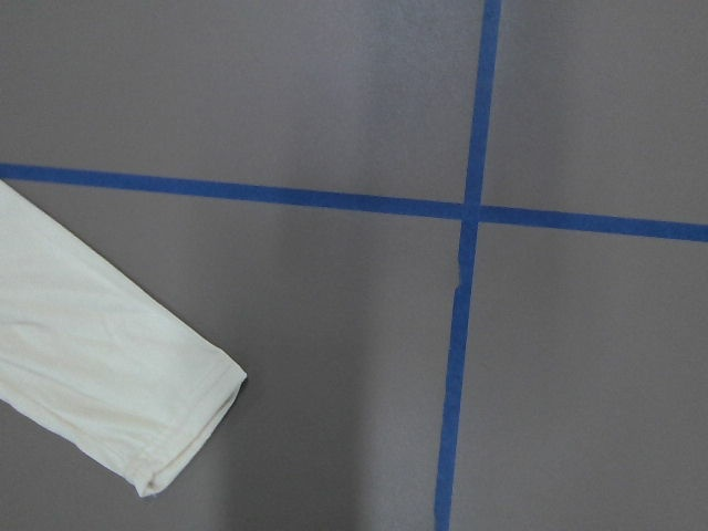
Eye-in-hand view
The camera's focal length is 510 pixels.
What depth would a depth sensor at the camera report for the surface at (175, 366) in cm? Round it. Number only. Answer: 32
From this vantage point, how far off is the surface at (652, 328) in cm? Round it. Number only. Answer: 30
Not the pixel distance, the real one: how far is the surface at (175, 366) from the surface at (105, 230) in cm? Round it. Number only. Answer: 10
